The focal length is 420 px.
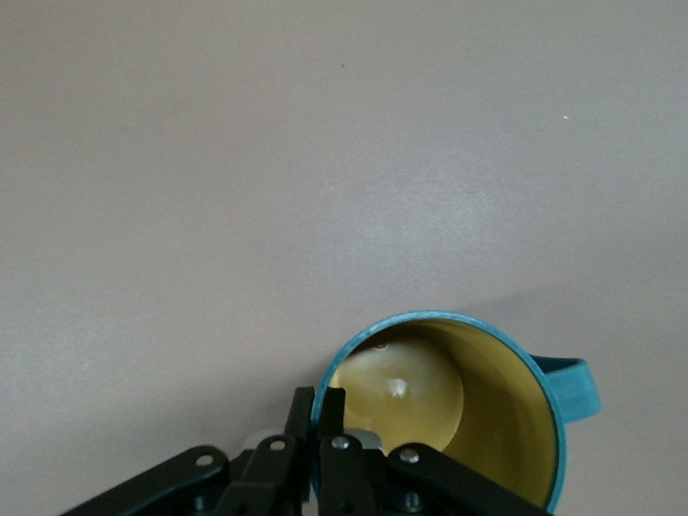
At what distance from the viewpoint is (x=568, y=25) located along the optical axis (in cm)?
25.4

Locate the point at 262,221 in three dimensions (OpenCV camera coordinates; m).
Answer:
(-0.049, -0.022, 0.244)

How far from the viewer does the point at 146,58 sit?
25.7cm

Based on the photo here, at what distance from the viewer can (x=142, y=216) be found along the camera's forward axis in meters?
0.246

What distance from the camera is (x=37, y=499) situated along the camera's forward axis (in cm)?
22.9

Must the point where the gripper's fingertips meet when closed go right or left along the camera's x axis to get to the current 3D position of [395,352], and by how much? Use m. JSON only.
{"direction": "right", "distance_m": 0.037}

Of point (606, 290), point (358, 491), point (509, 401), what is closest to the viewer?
point (358, 491)

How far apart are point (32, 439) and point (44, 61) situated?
22.7cm

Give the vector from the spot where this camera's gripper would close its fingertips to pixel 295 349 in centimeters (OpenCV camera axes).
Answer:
(-1.8, -0.9, 7.1)

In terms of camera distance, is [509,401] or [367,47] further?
[367,47]

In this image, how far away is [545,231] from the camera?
239mm

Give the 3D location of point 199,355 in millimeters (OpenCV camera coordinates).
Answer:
(-84, 54, 236)

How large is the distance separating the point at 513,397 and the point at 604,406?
102 millimetres

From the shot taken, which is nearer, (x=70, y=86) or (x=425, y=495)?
(x=425, y=495)

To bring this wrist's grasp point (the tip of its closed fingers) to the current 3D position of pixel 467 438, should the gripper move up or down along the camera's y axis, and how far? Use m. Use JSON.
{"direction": "down", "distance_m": 0.027}

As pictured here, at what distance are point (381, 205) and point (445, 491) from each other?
0.171m

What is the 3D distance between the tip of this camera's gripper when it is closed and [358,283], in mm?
90

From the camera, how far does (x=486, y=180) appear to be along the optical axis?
0.244 meters

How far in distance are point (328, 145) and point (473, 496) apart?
0.201 metres

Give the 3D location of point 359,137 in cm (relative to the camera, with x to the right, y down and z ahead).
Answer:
(0.8, -7.3, 24.9)

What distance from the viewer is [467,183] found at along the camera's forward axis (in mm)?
244

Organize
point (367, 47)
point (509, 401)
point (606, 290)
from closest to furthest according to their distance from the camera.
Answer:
point (509, 401) → point (606, 290) → point (367, 47)

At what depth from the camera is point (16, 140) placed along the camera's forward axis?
0.831 feet

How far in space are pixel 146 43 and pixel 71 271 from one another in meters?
0.148

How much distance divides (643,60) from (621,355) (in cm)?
17.7

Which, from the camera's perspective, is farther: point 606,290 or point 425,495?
point 606,290

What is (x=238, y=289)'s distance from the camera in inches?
9.44
